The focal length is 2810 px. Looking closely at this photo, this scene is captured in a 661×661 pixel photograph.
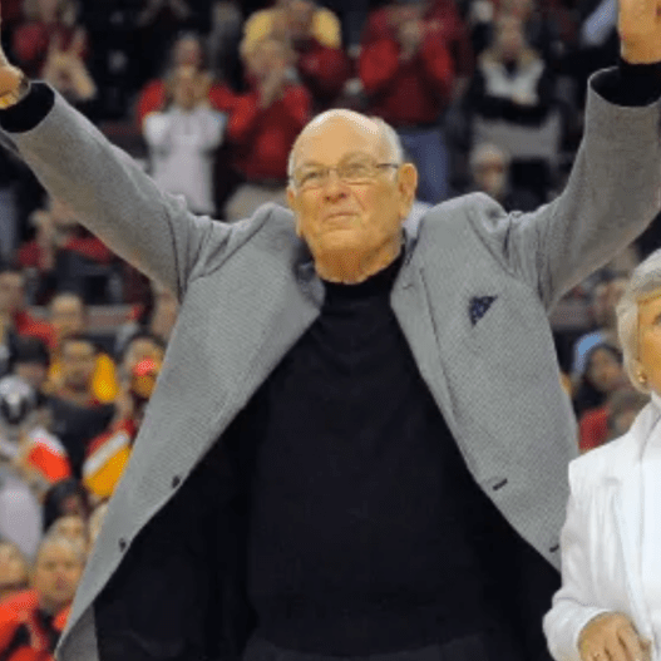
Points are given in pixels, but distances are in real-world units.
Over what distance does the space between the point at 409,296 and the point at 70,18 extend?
9.33m

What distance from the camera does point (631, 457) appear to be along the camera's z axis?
14.7 feet

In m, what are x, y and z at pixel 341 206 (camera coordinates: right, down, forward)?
(0.02, -0.22, 4.89)

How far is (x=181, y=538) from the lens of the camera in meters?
5.06

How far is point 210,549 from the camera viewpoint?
510 cm

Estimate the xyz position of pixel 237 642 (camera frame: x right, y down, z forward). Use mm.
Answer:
(-168, 566, 5101)

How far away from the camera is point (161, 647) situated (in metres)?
5.05

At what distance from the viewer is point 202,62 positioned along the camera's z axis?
13.4 metres

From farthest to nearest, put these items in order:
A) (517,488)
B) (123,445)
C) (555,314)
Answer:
(555,314)
(123,445)
(517,488)

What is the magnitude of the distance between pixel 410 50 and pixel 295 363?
8210 mm

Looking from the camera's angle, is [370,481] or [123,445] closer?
[370,481]

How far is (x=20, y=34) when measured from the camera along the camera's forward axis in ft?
45.2

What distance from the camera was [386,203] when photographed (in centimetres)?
494

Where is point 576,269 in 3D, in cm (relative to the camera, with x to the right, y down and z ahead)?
(43, -11, 487)

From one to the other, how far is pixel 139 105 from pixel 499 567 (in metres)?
8.76

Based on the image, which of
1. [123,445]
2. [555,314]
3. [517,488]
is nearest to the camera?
[517,488]

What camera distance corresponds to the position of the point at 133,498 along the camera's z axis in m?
4.94

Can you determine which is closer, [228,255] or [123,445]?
[228,255]

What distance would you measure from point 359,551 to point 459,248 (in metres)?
0.59

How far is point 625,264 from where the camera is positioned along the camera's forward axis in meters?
11.9

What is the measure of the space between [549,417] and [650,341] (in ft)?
1.38

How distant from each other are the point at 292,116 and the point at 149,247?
7.62 m

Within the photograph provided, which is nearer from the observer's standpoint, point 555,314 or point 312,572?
point 312,572
